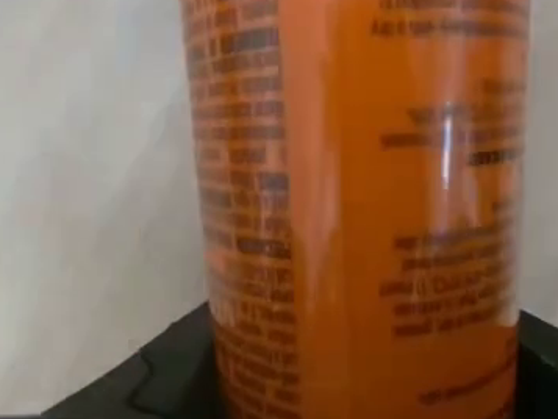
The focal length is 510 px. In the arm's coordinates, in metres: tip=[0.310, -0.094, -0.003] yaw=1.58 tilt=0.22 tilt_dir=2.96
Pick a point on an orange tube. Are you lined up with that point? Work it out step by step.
Orange tube: pixel (361, 208)
Going straight down, the gripper lands at: (341, 301)
Offset right in the picture ~ -0.004 m
Offset up in the picture ~ 0.026 m
Picture right, in the arm's axes = (cos(yaw), sin(yaw)) = (cos(1.58), sin(1.58)) = (-0.009, 1.000)
Picture up, in the arm's axes = (-sin(yaw), cos(yaw)) = (-1.000, -0.009)
Move = offset right * picture right + offset up * picture up = -0.004 * (-0.009, 1.000) + 0.026 * (-1.000, -0.009) = (-0.026, -0.004) m
New position = tip + move = (0.310, -0.094) + (-0.026, -0.004) = (0.284, -0.098) m
Distance to move = sqrt((-0.026)**2 + (-0.004)**2) = 0.026 m
Lined up (within 0.02 m)? 0.026 >= 0.02, so no
